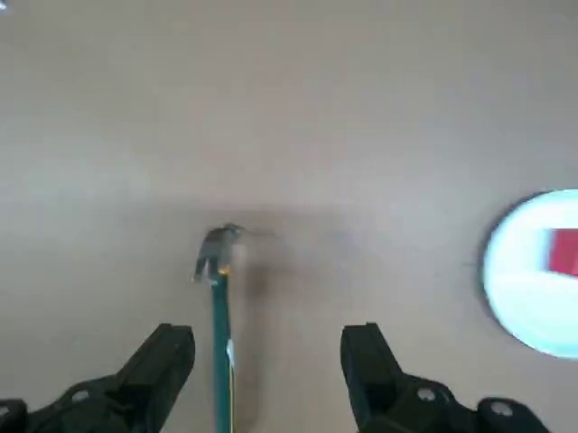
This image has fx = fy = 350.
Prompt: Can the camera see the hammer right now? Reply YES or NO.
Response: YES.

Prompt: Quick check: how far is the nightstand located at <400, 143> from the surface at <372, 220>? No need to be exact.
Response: Not visible.

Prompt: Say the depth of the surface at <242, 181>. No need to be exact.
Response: 17 inches.

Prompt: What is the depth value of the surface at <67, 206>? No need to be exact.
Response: 18 inches.

